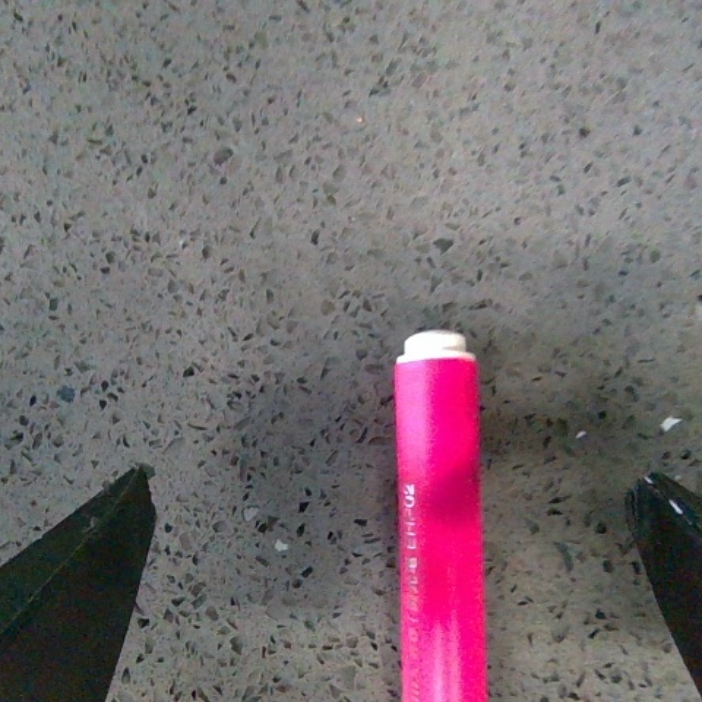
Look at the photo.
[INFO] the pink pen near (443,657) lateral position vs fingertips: right: 0.011 m
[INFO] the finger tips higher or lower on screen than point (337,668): higher
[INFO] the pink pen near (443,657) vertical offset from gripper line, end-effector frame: down: 0.025 m
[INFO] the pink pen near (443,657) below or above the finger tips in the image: below
